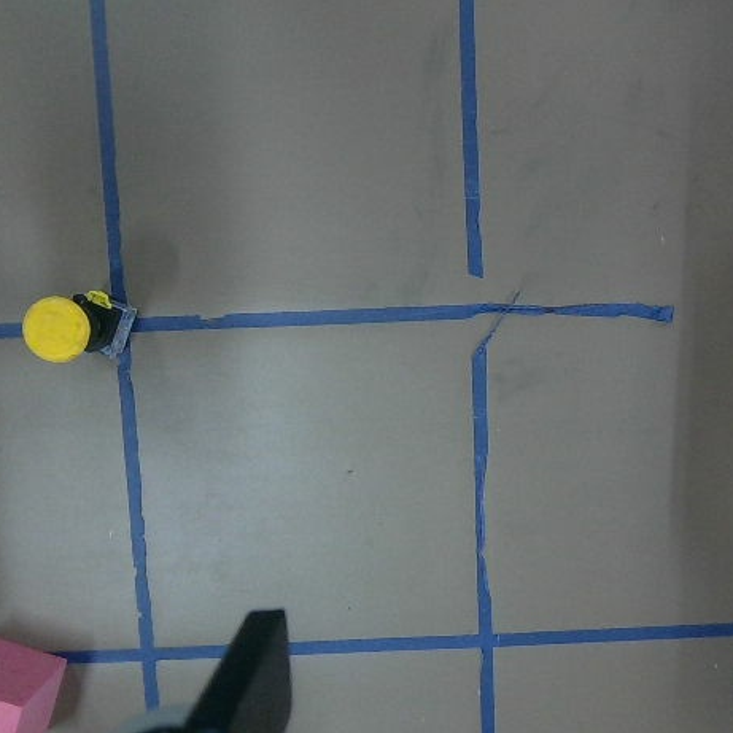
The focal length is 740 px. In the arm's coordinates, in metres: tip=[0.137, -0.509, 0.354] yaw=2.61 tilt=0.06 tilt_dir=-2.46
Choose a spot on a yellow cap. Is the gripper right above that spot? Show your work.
Yellow cap: at (56, 323)
Going straight down, the gripper lands at: (464, 417)
Error right in the image ~ -0.237 m
Error up in the image ~ 0.072 m
Image right, in the arm's axes = (cos(yaw), sin(yaw)) = (cos(2.61), sin(2.61)) = (-0.862, 0.507)
Image up, in the arm's axes = (-sin(yaw), cos(yaw)) = (-0.507, -0.862)
Move = error right * image right + error up * image up = -0.237 * (-0.862, 0.507) + 0.072 * (-0.507, -0.862) = (0.168, -0.182) m
Goal = tip + move = (0.137, -0.509) + (0.168, -0.182) = (0.305, -0.691) m
Distance to move = sqrt(0.168**2 + (-0.182)**2) = 0.248 m
Lined up (within 0.02 m)? 0.248 >= 0.02, so no
